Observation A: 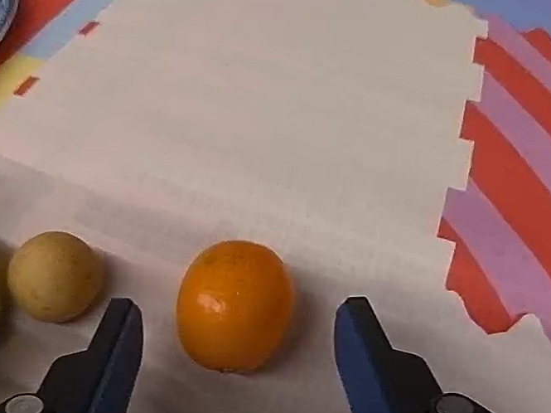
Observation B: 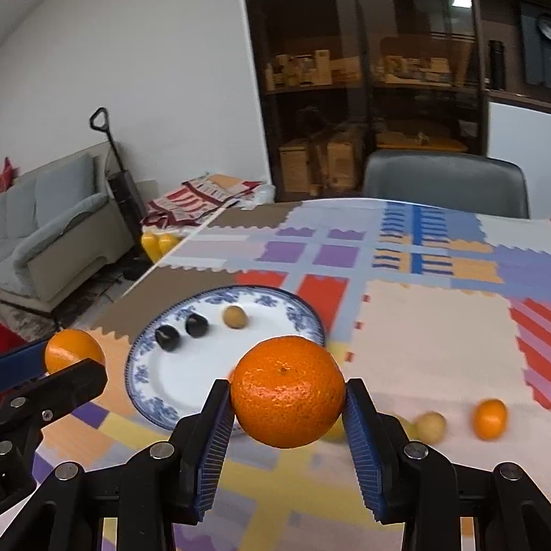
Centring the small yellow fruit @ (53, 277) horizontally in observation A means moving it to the right.
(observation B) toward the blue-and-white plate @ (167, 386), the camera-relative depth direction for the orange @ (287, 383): farther
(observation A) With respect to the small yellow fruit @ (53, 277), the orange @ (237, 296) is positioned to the right in the frame.
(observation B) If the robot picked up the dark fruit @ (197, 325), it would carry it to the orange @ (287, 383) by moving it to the right in the frame.
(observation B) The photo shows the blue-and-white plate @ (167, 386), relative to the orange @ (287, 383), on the left.
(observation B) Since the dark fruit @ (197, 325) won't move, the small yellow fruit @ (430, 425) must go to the left in the image to meet it.
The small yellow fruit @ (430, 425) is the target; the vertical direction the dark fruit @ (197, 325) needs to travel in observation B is down.
